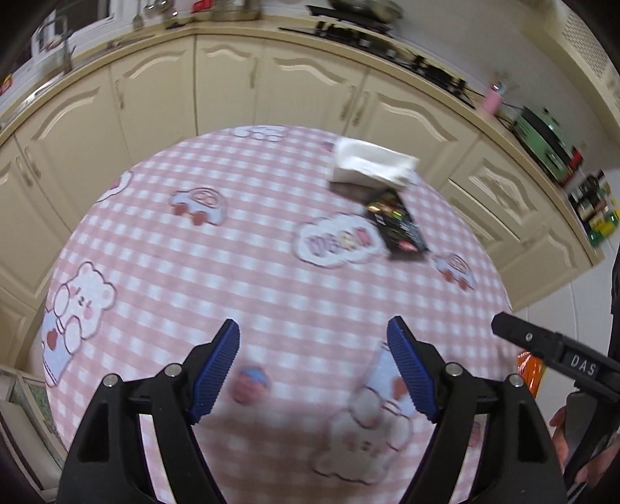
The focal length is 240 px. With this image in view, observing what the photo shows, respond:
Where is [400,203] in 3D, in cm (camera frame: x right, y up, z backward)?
(10.4, 6.7, -26.2)

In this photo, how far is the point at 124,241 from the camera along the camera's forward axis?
0.18 metres

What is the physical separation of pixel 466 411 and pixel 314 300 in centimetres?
15.4

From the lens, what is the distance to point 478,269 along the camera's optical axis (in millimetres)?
262

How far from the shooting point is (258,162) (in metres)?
0.26

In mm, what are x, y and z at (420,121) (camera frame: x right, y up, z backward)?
(344, 439, -606)

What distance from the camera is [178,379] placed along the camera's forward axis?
6.6 centimetres

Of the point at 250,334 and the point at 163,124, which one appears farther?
the point at 163,124

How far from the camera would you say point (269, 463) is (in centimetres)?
12.4

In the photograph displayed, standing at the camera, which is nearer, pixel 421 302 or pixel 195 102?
pixel 421 302

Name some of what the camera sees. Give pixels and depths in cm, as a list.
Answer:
- pink checked tablecloth (248, 279): 19.3 cm
- crumpled white paper wad (372, 167): 23.0 cm
- black snack wrapper (399, 227): 24.4 cm

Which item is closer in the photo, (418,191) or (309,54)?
(418,191)

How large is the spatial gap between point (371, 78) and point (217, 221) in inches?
27.43

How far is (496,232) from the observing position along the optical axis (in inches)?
28.61

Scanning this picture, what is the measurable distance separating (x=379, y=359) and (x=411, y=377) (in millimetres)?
109

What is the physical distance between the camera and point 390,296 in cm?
21.5

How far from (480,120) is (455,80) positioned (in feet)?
1.13

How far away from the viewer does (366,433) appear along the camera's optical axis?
149 millimetres
